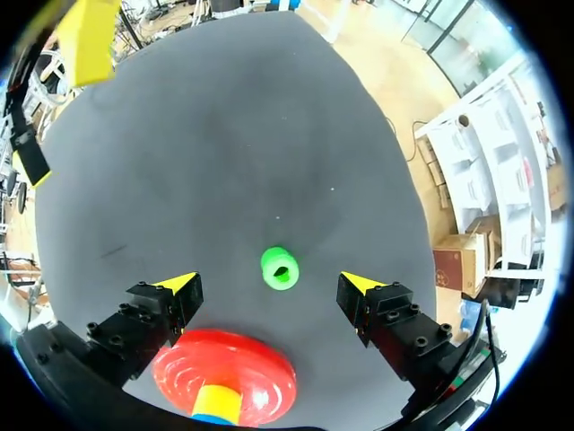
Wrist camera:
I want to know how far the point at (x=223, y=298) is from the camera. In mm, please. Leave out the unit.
159

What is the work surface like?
It is a plain dark grey tabletop with rounded edges.

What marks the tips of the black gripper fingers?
Bright yellow patches

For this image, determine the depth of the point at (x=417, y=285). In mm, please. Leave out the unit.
170

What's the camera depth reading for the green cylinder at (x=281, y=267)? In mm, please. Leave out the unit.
124

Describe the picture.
A wide-angle view shows black gripper fingers with yellow tips over a grey table holding a small green ring-like object and a round, shiny red object, with shelves and boxes in the background.

